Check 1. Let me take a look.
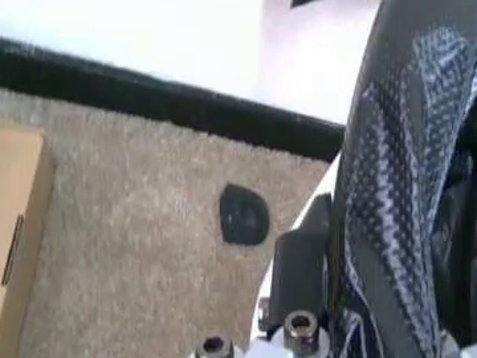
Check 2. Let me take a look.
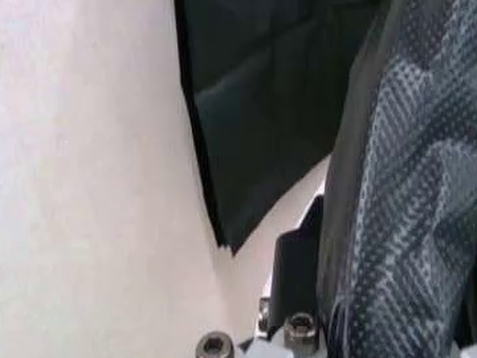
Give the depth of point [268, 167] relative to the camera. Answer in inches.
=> 15.2 inches
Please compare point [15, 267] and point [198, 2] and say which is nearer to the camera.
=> point [198, 2]
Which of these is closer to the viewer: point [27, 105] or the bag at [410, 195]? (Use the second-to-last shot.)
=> the bag at [410, 195]
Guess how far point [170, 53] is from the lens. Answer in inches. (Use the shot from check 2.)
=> 14.5 inches
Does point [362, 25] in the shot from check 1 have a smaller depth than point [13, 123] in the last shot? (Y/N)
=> N
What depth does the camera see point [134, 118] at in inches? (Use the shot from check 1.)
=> 20.7 inches
